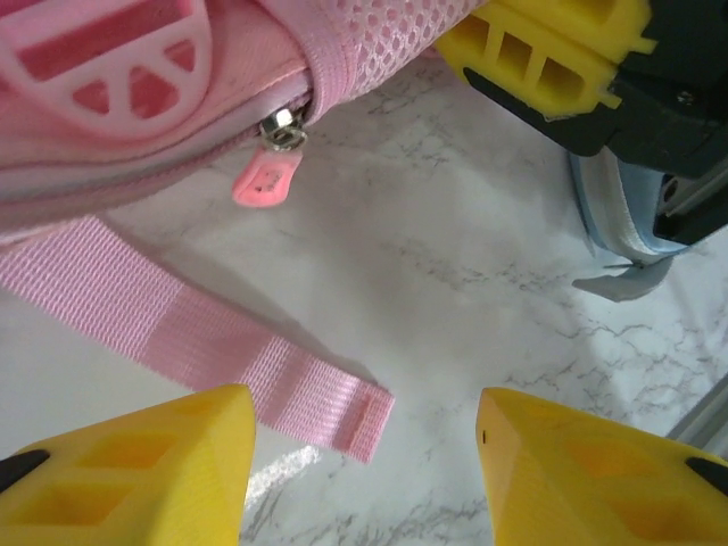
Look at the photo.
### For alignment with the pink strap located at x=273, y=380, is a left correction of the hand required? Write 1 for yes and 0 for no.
1

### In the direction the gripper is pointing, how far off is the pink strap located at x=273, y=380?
3.8 cm

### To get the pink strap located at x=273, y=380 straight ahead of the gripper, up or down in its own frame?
down

